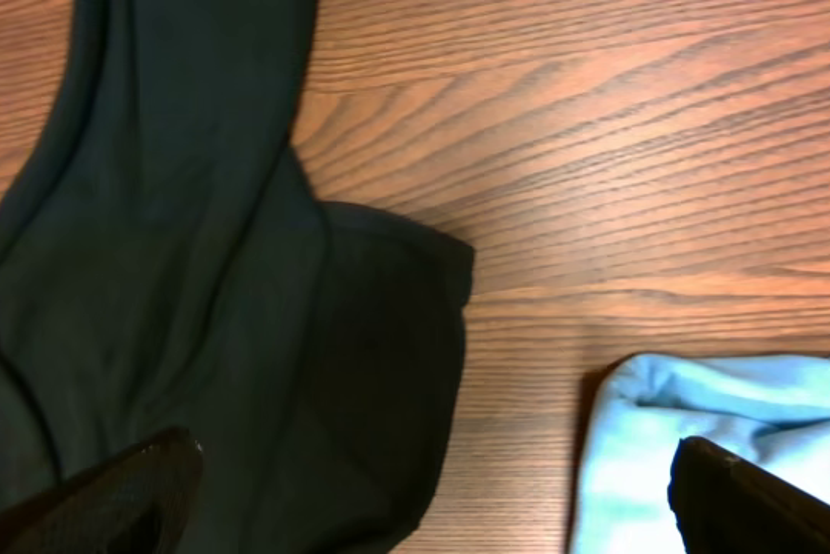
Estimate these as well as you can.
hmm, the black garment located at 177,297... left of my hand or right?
left
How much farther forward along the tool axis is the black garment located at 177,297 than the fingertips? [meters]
0.176
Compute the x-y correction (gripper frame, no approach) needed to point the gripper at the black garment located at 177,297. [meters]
left 0.146 / down 0.061
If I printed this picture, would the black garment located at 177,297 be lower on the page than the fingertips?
no
